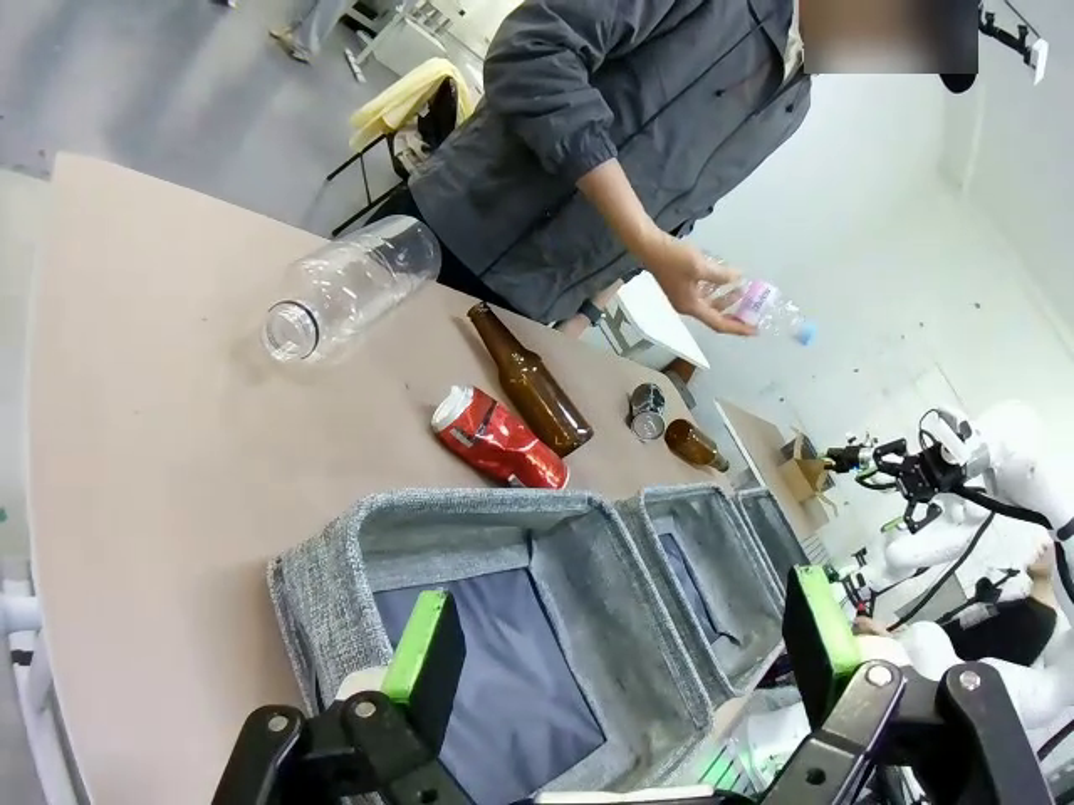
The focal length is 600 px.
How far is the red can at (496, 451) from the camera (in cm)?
52.5
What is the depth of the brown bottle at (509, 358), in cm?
66.9
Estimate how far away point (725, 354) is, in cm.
418.6
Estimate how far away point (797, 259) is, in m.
4.07
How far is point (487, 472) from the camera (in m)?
0.53
